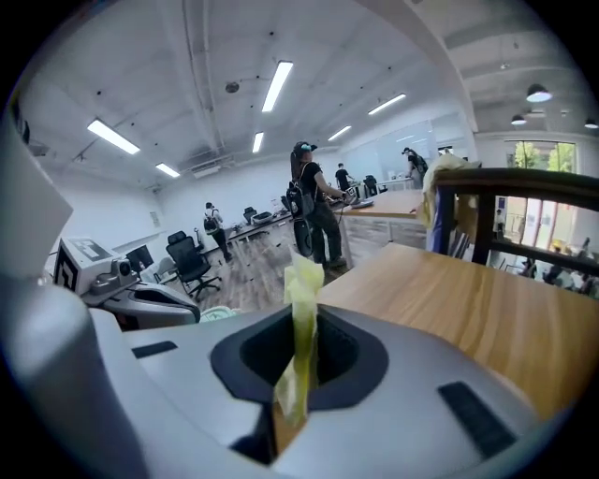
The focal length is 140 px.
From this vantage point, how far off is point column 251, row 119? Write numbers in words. three hundred eight centimetres
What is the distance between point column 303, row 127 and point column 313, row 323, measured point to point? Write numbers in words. five hundred eighty-seven centimetres
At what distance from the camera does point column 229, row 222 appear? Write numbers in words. four hundred sixty-six centimetres
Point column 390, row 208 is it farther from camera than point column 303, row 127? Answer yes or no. no
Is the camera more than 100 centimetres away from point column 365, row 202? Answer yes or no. yes
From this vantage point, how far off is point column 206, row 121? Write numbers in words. two hundred twenty-one centimetres
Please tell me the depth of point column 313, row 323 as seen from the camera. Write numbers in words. nine centimetres
